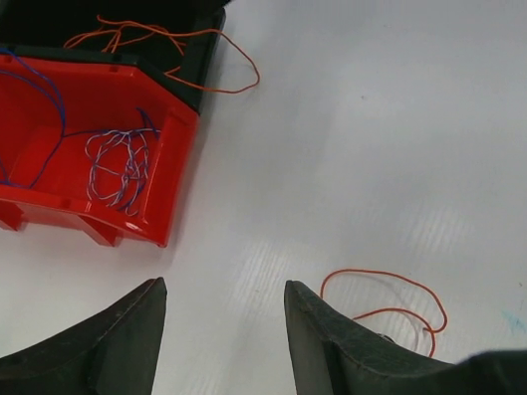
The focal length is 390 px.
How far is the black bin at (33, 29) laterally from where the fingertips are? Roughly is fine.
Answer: 18cm to the left
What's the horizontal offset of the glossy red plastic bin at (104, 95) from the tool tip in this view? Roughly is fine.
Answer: 10cm to the left
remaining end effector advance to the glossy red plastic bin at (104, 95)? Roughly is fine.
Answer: ~20cm
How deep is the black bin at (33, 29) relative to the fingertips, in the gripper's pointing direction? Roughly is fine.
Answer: ~29cm
